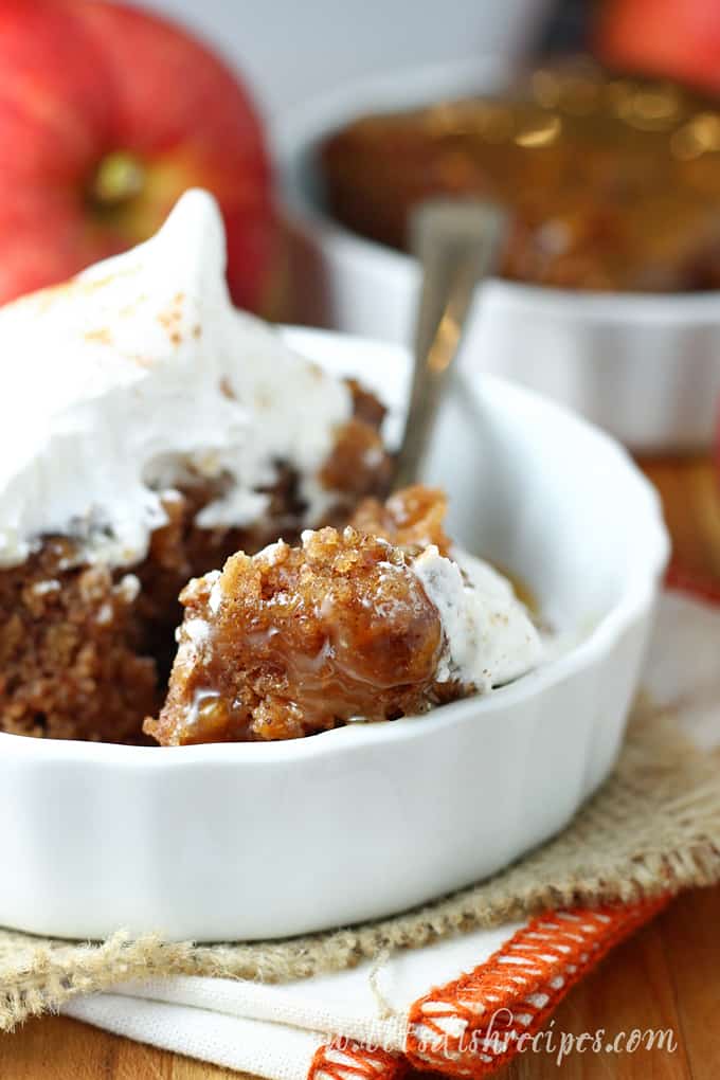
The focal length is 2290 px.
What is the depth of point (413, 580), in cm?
31.7
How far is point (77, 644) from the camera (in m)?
0.359
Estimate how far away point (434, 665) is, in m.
0.318
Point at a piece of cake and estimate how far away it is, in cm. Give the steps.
Position in the image: (342, 630)
Edges: (171, 679), (510, 588)
Size in pixels = √((510 − 171)² + (679 − 588)²) = 351 px
True size ≈ 4.9 cm
Distance = focal length × true size ÷ size in pixels = 2290 × 4.9 ÷ 351 = 32.0 cm
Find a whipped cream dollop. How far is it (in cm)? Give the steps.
Position in the image: (479, 619)
Edges: (433, 544), (511, 680)
Size in pixels = √((511 − 433)² + (680 − 544)²) = 157 px
True size ≈ 2.2 cm
Distance = focal length × true size ÷ size in pixels = 2290 × 2.2 ÷ 157 = 32.1 cm
